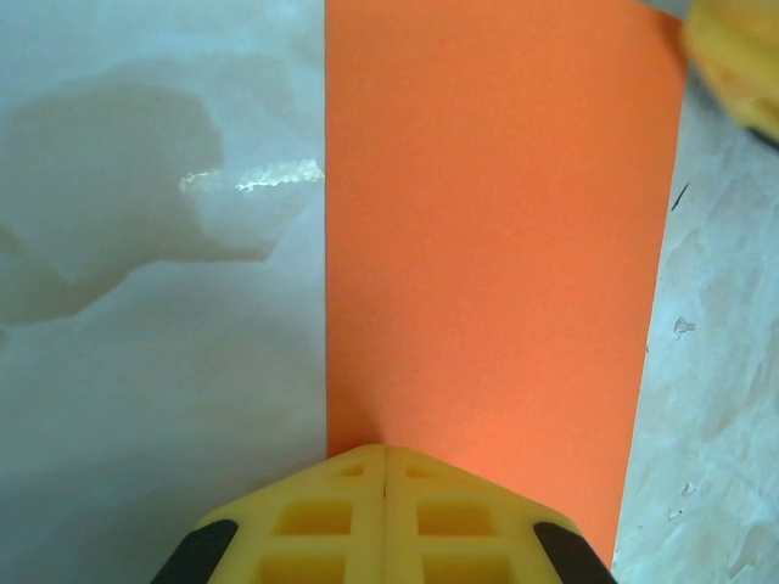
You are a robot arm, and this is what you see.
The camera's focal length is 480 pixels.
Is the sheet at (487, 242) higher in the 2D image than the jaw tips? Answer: Yes.
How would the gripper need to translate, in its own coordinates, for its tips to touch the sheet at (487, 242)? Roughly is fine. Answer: In the tool frame, the sheet at (487, 242) is offset from the fingertips by 20 millimetres right, 39 millimetres up and 22 millimetres forward.
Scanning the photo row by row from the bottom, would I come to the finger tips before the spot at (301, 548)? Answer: No.
